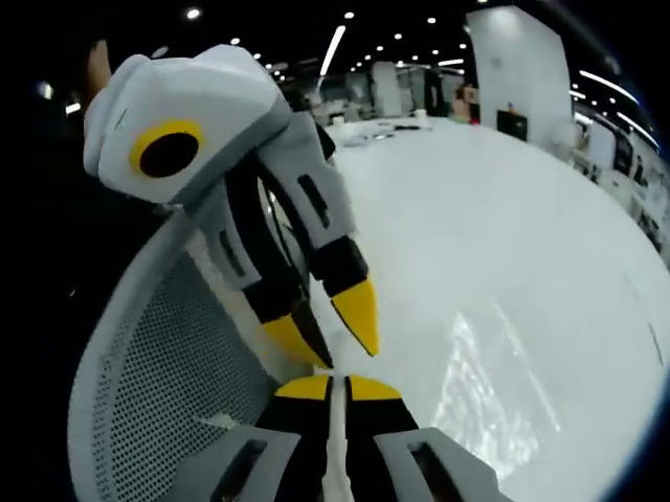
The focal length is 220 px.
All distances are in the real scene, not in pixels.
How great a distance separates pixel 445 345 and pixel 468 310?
0.052 meters

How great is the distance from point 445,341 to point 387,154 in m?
0.625

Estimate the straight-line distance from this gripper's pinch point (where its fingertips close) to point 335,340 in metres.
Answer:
0.089

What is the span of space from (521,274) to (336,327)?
0.824ft

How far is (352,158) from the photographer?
0.640 m

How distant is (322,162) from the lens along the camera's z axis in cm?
9.6

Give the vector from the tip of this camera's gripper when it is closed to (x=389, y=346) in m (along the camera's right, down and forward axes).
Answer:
(0.040, 0.020, 0.070)

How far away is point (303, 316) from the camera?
0.438 feet

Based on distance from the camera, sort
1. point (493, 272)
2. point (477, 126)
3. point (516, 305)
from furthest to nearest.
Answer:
point (477, 126) > point (493, 272) > point (516, 305)

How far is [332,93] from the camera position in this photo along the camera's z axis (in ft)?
13.625

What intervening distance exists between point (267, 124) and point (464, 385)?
23.0 cm

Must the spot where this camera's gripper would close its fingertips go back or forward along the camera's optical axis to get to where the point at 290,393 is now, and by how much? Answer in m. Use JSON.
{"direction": "back", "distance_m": 0.041}

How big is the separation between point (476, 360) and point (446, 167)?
510 mm

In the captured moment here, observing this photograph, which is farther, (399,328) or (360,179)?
(360,179)

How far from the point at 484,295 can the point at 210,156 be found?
0.899 ft

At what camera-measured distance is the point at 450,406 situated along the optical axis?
0.142 m

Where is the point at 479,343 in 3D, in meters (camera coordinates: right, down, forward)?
(0.142, 0.074, 0.175)

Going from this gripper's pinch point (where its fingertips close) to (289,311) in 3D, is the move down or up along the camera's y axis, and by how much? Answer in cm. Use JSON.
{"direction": "up", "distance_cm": 3.0}

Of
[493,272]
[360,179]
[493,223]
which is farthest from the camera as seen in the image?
[360,179]

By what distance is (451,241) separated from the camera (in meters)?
0.288

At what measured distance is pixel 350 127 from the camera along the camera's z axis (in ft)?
3.710

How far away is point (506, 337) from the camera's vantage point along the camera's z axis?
0.170 m

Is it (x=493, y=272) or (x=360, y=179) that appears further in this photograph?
(x=360, y=179)

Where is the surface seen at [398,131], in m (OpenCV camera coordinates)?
(0.316, -0.692, 0.931)

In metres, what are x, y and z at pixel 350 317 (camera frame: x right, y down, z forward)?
(0.008, 0.028, 0.125)

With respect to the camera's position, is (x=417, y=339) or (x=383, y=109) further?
(x=383, y=109)

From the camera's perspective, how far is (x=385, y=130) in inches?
36.09
